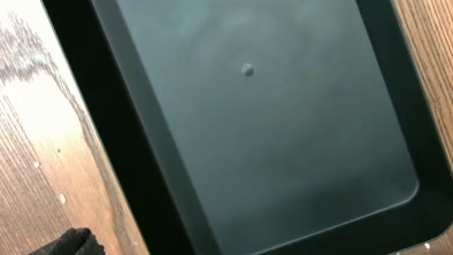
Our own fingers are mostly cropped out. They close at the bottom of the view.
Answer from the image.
Is the tool tip left of the black tray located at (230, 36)? Return a boolean.

False

Along the gripper's pointing direction, how far is the fingertip plane from the black tray?

18.0 cm.

Which direction, up or down in its own view, must the hand go to point right at the black tray?

Up.

